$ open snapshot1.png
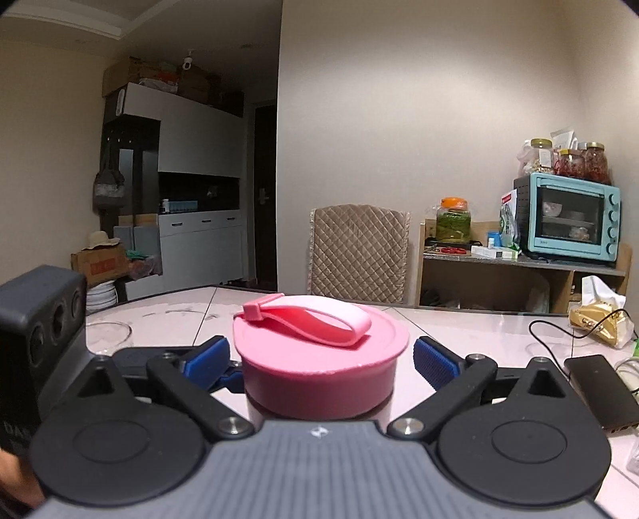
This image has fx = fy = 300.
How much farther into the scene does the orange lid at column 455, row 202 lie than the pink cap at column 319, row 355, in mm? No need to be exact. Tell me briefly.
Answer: Something like 963 millimeters.
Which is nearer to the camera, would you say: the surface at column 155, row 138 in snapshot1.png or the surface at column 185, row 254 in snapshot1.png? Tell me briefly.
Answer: The surface at column 155, row 138 in snapshot1.png, I think.
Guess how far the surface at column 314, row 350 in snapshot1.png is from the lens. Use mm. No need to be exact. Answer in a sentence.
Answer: The surface at column 314, row 350 in snapshot1.png sits about 114 millimeters away.
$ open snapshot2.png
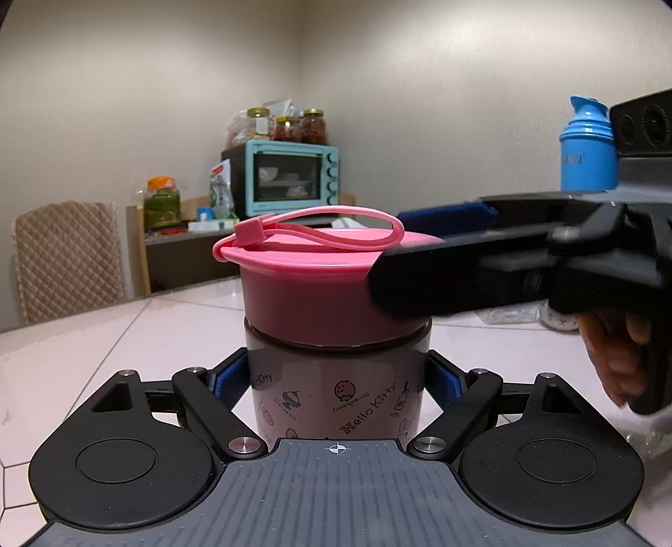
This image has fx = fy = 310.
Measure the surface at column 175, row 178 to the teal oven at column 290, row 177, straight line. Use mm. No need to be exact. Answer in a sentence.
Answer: My estimate is 481 millimeters.
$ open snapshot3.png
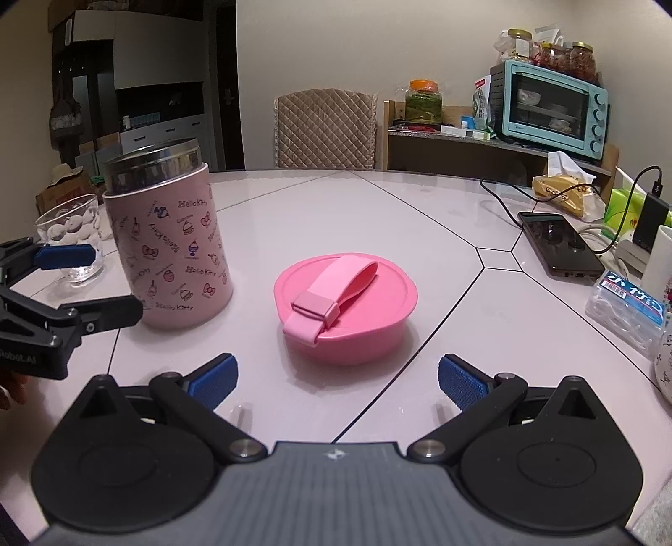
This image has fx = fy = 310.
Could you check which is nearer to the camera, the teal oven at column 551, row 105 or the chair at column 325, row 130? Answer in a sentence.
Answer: I'd say the teal oven.
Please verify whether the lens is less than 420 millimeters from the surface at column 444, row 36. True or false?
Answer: false
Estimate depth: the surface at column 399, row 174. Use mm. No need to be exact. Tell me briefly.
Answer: 594 millimeters or so.
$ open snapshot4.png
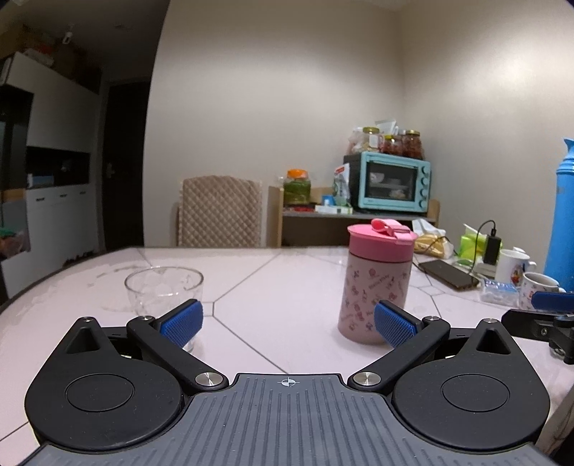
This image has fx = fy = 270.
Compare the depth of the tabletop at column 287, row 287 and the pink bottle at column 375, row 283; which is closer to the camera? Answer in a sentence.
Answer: I'd say the pink bottle.
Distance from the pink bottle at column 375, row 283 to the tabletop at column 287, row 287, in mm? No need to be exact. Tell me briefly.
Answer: Roughly 225 millimeters in a straight line.
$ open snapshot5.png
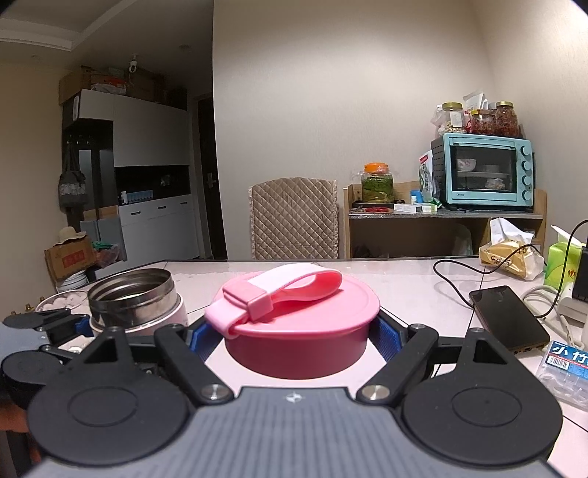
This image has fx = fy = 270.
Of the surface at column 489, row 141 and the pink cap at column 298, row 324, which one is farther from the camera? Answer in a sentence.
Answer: That would be the surface at column 489, row 141.
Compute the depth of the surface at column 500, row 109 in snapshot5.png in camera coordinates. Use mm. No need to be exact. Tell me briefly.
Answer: Looks like 814 millimeters.
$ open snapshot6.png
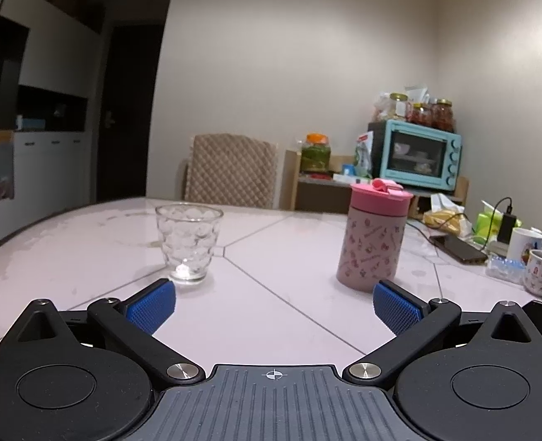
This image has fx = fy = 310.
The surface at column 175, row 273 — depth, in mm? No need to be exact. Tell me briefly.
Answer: Estimated at 378 millimeters.
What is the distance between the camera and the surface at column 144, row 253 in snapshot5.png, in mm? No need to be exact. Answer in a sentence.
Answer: Its depth is about 2311 millimeters.
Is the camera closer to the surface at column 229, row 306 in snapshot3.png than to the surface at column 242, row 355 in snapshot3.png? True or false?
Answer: false
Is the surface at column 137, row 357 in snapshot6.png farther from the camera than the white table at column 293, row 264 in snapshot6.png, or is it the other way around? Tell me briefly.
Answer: Probably the white table at column 293, row 264 in snapshot6.png.
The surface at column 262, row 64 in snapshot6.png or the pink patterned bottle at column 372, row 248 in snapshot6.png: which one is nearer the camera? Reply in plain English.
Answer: The pink patterned bottle at column 372, row 248 in snapshot6.png, I think.
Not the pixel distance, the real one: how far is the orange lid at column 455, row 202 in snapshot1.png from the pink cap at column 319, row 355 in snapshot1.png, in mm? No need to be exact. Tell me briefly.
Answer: Looks like 1135 millimeters.
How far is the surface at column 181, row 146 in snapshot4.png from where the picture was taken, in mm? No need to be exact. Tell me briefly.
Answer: Maybe 1351 millimeters.
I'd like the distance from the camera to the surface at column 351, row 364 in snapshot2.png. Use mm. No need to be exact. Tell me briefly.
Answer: 93 millimeters.
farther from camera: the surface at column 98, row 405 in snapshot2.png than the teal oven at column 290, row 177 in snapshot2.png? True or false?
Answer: false
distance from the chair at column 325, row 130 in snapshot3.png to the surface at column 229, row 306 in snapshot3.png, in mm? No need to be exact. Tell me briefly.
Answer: Around 1119 millimeters, point to point.
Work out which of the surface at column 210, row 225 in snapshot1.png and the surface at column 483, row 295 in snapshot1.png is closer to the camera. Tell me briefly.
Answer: Closer: the surface at column 483, row 295 in snapshot1.png
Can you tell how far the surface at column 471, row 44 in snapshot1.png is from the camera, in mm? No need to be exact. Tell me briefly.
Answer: About 983 millimeters from the camera.
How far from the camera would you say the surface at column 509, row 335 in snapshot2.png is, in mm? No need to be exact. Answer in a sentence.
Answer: The depth is 347 millimeters.
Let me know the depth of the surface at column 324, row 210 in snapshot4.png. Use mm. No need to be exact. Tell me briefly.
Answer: Close to 1248 millimeters.
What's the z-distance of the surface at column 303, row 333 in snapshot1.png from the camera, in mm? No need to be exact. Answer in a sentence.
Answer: The depth is 125 millimeters.
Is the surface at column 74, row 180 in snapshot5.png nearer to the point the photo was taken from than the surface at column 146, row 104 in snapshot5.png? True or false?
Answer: true
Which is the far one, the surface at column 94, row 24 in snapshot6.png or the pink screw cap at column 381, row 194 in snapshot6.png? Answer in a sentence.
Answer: The surface at column 94, row 24 in snapshot6.png is the farther one.
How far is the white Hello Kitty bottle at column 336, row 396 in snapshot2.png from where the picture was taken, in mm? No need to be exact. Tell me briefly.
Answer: Close to 96 millimeters.
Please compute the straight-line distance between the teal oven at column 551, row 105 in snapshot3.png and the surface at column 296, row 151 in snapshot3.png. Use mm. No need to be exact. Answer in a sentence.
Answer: It's about 1031 millimeters.
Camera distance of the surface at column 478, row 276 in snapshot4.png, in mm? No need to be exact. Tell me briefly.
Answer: About 531 millimeters.
